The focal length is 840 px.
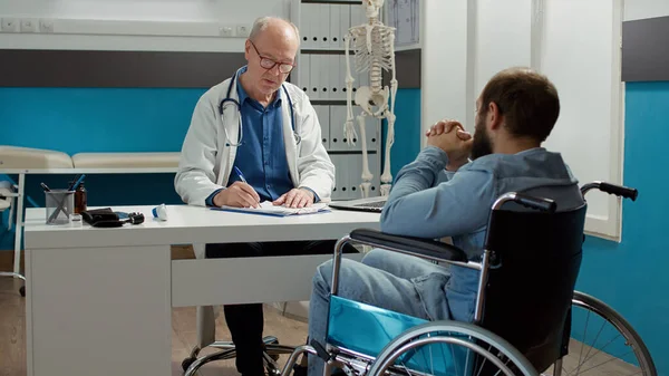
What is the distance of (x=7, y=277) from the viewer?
15.3 feet

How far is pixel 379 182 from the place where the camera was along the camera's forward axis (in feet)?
17.1

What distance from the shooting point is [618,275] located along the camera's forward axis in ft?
10.3

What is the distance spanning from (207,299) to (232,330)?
1.63 feet

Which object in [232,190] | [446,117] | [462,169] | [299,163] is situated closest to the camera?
[462,169]

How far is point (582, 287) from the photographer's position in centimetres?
335

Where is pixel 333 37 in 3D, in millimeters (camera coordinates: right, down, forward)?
(-3, -910, 5078)

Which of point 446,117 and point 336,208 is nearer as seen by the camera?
point 336,208

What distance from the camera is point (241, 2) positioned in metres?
5.30

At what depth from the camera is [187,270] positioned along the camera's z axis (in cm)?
204

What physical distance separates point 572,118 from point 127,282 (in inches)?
83.4

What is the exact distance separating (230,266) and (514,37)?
226 cm

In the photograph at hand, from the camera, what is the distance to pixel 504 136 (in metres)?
1.74

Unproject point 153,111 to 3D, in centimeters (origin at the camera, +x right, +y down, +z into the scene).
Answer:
(-112, -48, 520)

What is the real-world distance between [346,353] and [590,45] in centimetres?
201

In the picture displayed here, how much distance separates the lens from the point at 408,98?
4.89m

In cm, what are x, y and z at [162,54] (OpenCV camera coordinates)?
(-106, -82, 515)

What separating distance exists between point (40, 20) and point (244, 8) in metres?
1.23

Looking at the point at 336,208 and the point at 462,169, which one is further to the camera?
the point at 336,208

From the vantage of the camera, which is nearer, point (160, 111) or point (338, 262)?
point (338, 262)

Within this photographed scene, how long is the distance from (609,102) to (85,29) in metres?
3.18

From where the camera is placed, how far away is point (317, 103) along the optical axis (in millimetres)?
5078

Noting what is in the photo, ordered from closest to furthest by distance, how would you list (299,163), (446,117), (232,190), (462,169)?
(462,169), (232,190), (299,163), (446,117)
